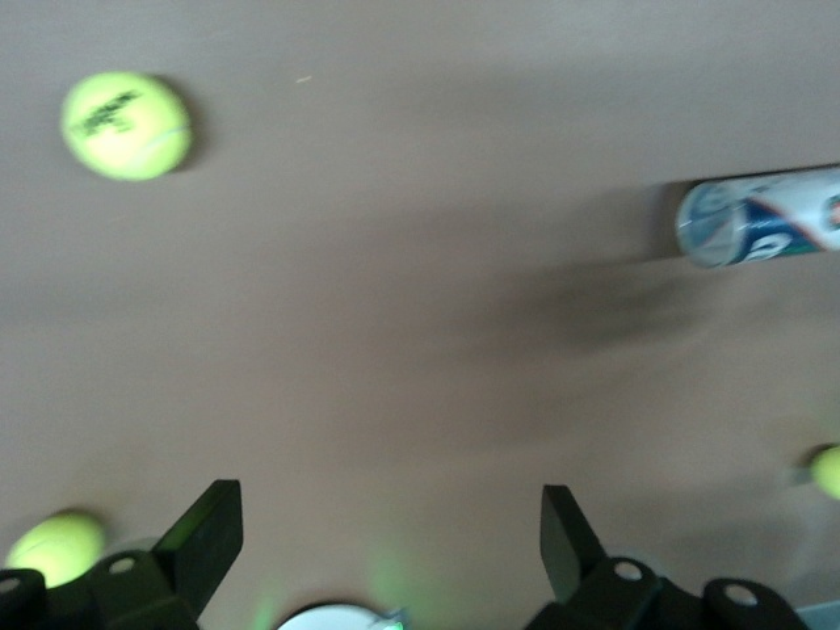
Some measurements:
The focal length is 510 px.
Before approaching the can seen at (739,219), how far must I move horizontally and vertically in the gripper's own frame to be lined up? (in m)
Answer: 0.275 meters right, then 0.124 meters up.
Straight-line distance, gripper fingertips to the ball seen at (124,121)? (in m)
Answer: About 0.306 meters.
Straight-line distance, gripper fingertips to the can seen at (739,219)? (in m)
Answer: About 0.406 meters.
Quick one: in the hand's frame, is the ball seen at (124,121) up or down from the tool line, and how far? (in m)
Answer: 0.175 meters up.
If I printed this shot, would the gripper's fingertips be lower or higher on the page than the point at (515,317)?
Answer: Lower.
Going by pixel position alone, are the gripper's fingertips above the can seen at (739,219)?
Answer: No.
